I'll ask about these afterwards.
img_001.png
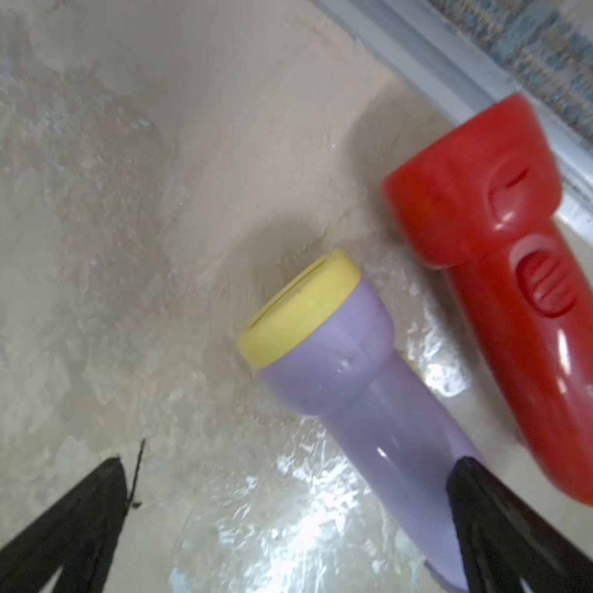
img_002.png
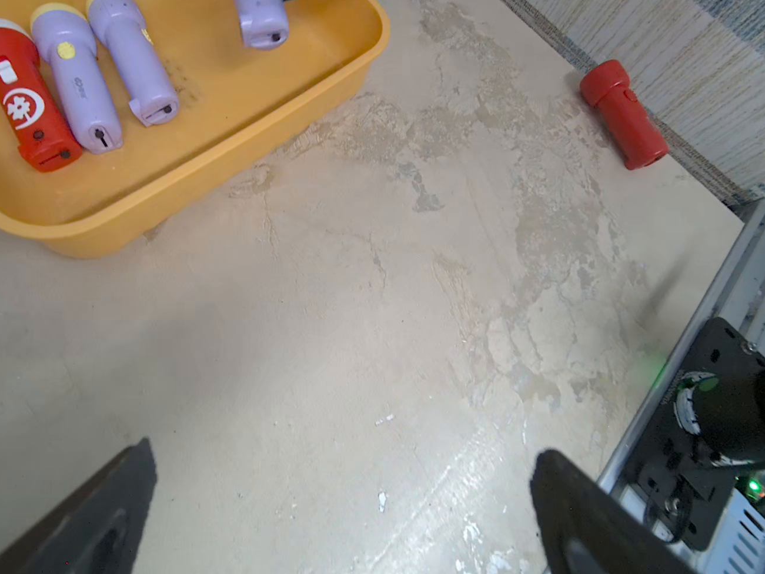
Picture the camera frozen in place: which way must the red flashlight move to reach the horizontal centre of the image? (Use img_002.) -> Right.
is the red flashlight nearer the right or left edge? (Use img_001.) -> Right.
